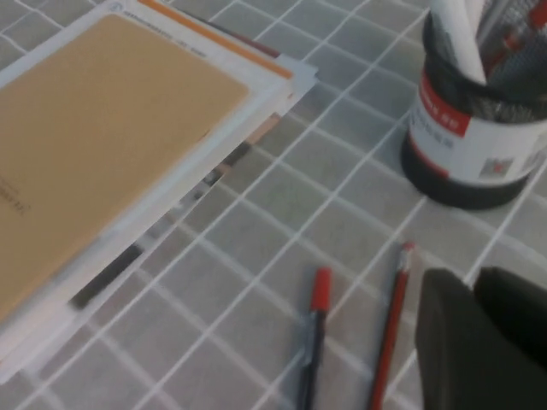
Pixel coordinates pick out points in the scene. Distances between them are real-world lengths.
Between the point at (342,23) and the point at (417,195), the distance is 18.1cm.
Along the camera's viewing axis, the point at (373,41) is 42.5cm out.
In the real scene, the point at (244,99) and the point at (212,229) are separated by 9.9cm, point to point.
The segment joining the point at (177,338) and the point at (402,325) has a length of 12.8cm.
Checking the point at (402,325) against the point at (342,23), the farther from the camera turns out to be the point at (342,23).
